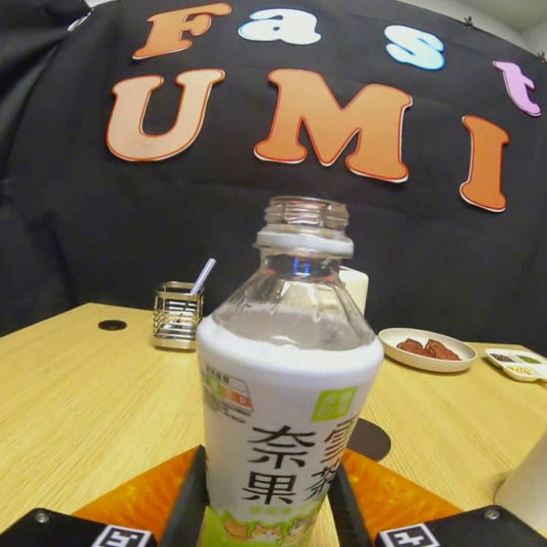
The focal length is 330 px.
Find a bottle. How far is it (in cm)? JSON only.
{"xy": [289, 349], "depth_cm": 8.5}
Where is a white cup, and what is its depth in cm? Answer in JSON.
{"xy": [353, 278], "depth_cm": 42.9}
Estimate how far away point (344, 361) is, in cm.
8.6
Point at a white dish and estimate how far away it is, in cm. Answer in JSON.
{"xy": [394, 334], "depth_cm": 63.1}
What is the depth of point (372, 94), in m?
0.612
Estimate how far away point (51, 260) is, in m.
0.711
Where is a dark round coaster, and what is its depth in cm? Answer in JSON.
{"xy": [371, 444], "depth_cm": 29.2}
